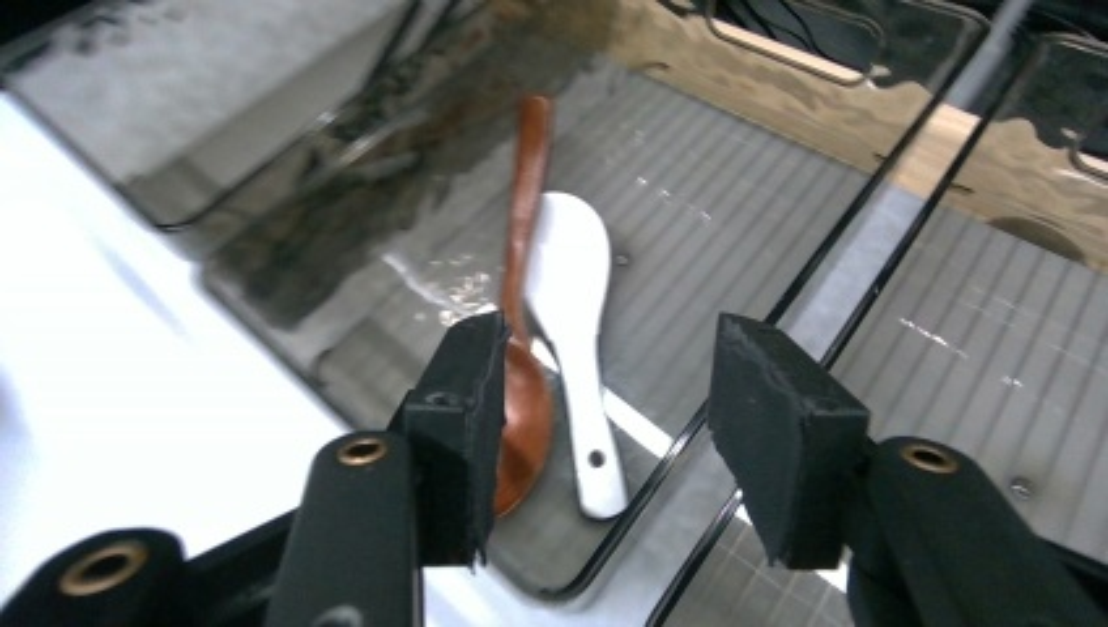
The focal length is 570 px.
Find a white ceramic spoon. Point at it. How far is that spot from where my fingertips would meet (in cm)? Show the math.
Where the fingertips would meet: pixel (598, 347), depth ≈ 11.2 cm
White ceramic spoon: pixel (570, 249), depth ≈ 24.1 cm
Ahead = object depth - fingertip depth = 24.1 - 11.2 = 12.9 cm
Right of the fingertips ≈ -0.1 cm
Down from the fingertips ≈ -3.4 cm
Straight-line distance = √(ahead² + right² + down²) = √(12.9² + (-0.1)² + (-3.4)²) = 13.3 cm
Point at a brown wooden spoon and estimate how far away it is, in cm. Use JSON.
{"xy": [529, 411], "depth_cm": 20.3}
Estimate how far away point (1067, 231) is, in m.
0.242
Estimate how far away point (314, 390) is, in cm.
23.8
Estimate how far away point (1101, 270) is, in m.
0.237
